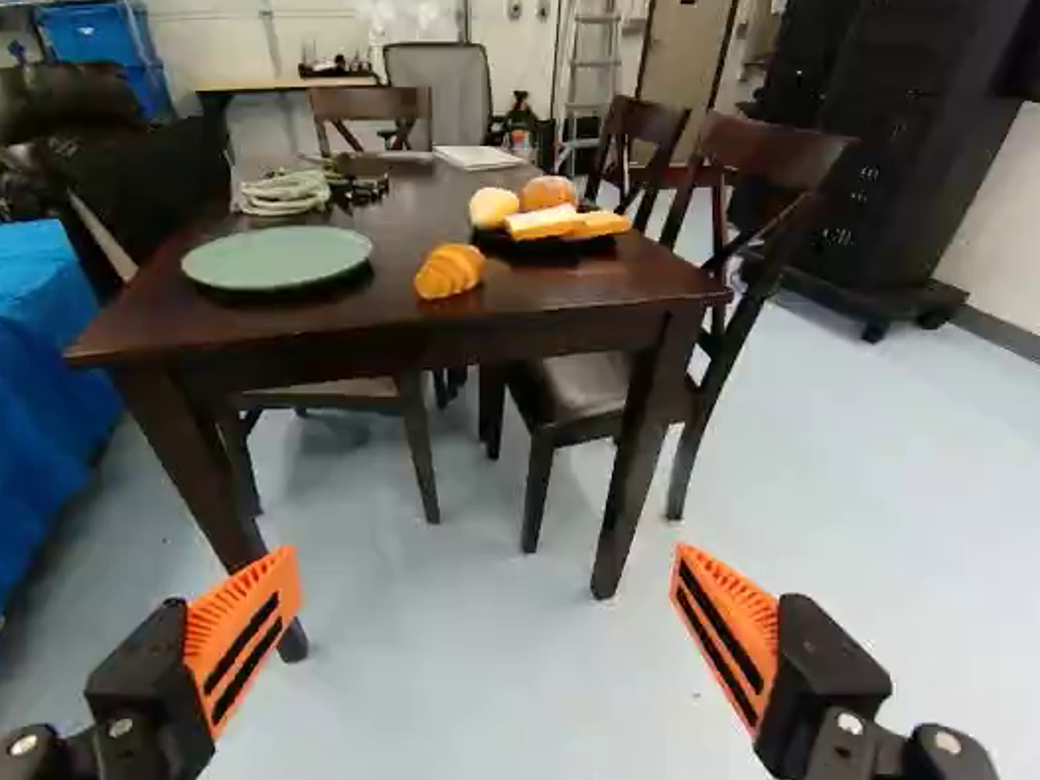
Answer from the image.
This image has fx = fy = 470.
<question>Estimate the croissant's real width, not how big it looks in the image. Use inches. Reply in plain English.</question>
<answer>That'd be about 2.6 inches.</answer>
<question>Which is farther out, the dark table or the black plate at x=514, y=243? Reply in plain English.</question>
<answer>I'd go with the black plate.</answer>
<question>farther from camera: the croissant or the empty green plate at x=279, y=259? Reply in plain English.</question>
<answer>The empty green plate, by depth.</answer>
